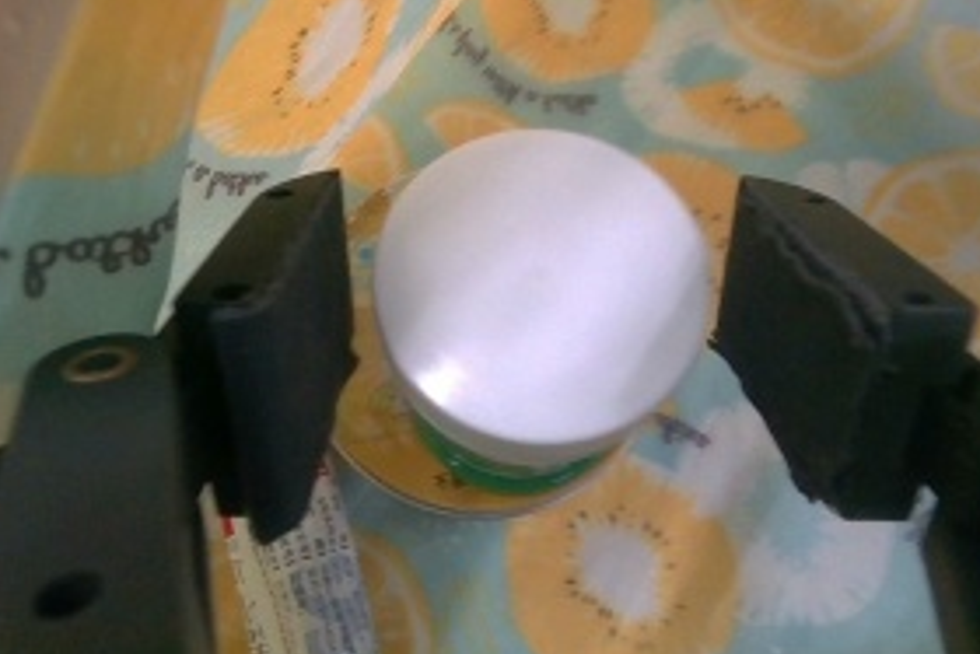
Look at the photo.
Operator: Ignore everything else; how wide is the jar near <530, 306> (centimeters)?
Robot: About 3.7 cm.
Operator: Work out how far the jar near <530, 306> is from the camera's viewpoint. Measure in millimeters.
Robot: The depth is 81 mm.
